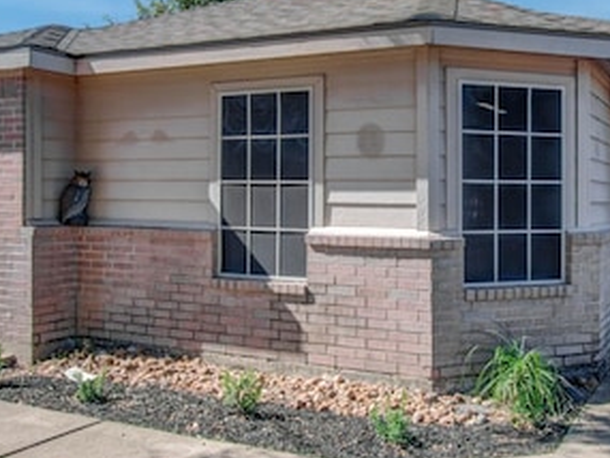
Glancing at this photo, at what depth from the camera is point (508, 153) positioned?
609 centimetres

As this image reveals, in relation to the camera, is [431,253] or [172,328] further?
[172,328]

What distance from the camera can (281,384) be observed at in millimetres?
6349

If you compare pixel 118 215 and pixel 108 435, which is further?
pixel 118 215

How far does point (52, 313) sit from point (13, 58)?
97.7 inches

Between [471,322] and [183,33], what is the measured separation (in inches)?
163

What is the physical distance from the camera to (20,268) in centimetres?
735

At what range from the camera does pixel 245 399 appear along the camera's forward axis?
18.0 ft

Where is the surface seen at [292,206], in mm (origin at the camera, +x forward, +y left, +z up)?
(6552, 100, 206)

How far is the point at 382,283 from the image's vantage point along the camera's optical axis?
6001mm

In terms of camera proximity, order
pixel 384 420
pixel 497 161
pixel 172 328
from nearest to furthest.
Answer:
pixel 384 420, pixel 497 161, pixel 172 328

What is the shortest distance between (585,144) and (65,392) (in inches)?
195

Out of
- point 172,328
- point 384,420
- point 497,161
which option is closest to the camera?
point 384,420

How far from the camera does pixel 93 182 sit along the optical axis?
776cm

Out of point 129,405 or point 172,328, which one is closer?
point 129,405

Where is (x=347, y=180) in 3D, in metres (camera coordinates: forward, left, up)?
(6.18, -0.38, 0.41)

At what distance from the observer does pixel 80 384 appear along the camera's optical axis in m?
6.22

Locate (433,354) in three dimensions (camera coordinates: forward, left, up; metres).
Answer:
(5.81, -1.04, -1.00)

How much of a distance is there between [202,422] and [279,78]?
2.99 meters

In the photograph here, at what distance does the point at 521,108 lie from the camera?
6.09 meters

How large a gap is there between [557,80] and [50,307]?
530 centimetres

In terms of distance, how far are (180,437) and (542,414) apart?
8.44 ft

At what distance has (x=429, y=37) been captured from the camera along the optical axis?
18.0 ft
